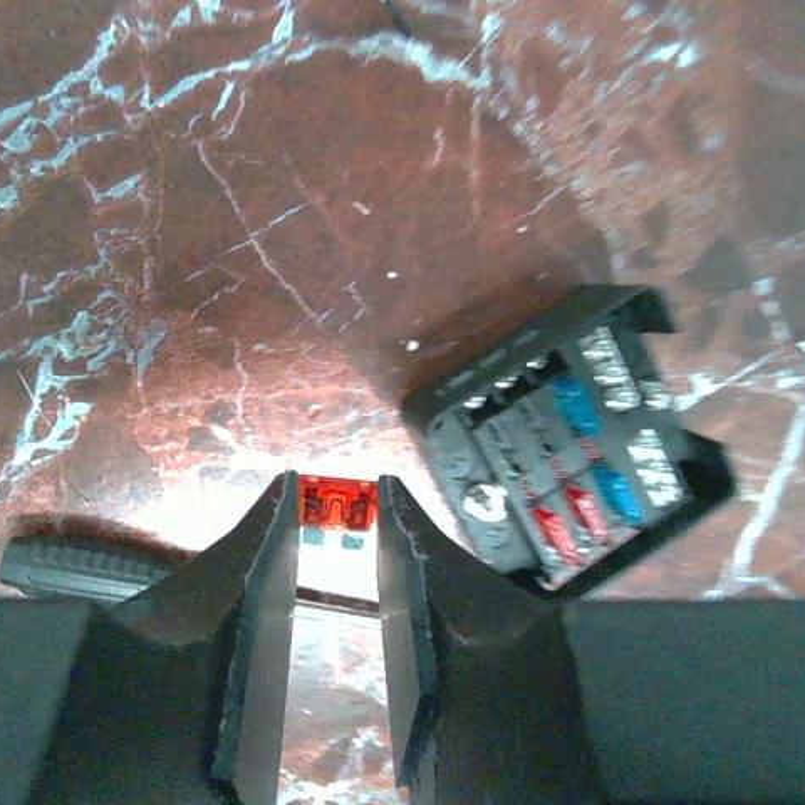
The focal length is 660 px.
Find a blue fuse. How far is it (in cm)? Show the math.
Location: (571, 394)
Endpoints: (567, 377), (586, 435)
Apparent size = √((586 − 567)² + (435 − 377)²) = 61 px
Actual size ≈ 2.0 cm
Depth = focal length × actual size ÷ apparent size = 660 × 2.0 ÷ 61 = 21.6 cm
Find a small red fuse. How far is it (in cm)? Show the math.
Location: (557, 532)
Endpoints: (544, 509), (573, 562)
Apparent size = √((573 − 544)² + (562 − 509)²) = 60 px
Actual size ≈ 1.9 cm
Depth = focal length × actual size ÷ apparent size = 660 × 1.9 ÷ 60 = 20.9 cm
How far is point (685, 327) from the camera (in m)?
0.24
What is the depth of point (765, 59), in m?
0.23
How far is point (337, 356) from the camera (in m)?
0.22
